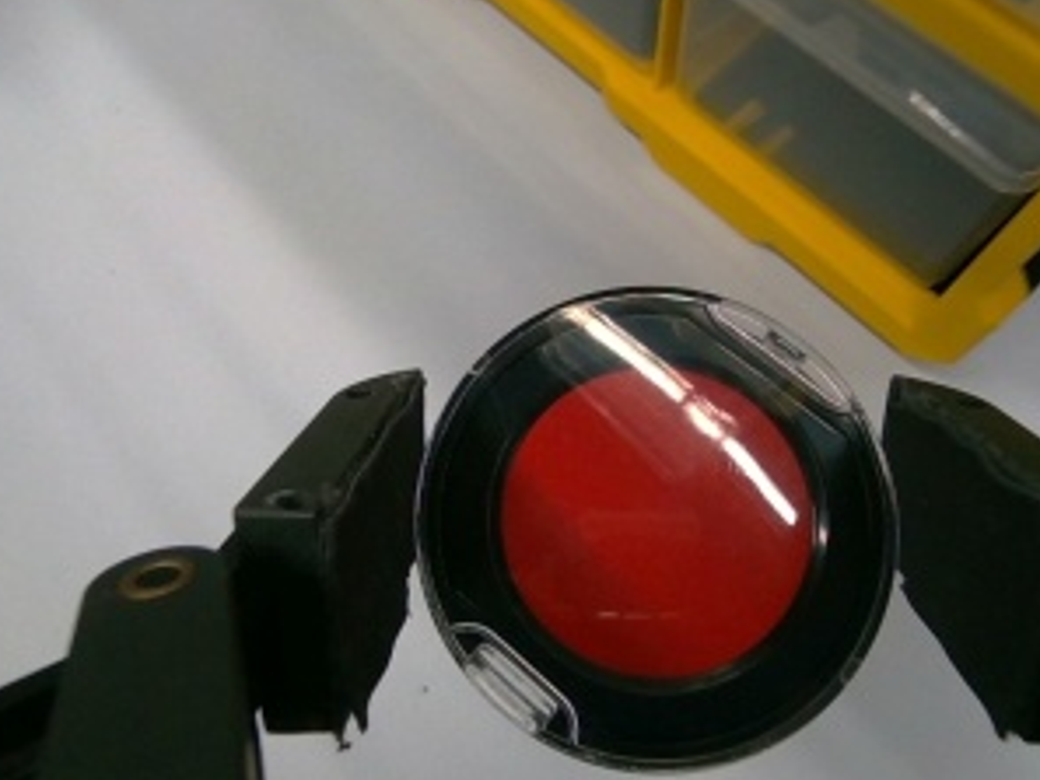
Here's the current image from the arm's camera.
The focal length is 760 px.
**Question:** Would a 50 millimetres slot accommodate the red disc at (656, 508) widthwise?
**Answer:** yes

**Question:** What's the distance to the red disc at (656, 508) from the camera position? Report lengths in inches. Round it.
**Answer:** 3

